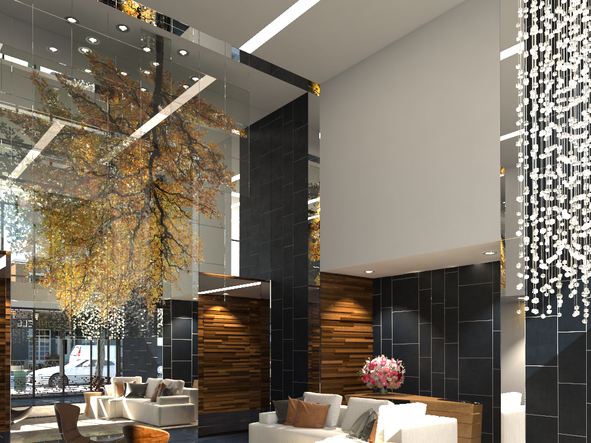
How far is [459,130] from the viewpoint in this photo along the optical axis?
7.13 metres

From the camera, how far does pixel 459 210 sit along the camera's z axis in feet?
22.5

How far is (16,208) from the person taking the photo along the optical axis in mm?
6371

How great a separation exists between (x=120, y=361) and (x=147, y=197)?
8.10ft

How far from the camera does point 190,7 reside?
25.0 ft

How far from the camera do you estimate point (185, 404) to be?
8.11 metres

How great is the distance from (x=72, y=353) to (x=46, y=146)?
9.09ft

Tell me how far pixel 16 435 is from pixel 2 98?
4.20 meters

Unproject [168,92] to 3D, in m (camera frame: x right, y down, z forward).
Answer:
(-1.82, -1.77, 8.06)

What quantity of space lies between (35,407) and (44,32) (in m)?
5.20

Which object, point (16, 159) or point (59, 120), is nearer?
point (16, 159)

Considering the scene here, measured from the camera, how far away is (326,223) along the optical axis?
8797 millimetres

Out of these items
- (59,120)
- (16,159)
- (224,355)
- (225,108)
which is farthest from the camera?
(224,355)

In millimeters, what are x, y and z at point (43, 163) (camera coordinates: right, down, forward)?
(-3072, -678, 6700)

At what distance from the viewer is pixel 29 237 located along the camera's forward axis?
637cm

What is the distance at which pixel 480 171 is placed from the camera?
22.2 feet

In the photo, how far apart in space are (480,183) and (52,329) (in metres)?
6.02

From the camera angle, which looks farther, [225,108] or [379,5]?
[225,108]

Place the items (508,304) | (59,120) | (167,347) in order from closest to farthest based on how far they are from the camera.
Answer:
(508,304)
(59,120)
(167,347)

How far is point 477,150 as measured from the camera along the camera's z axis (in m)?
6.85

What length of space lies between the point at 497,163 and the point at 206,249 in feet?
13.6

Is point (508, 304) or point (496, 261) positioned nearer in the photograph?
point (508, 304)

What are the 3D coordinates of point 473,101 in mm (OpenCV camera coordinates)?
(2236, -1451, 7039)
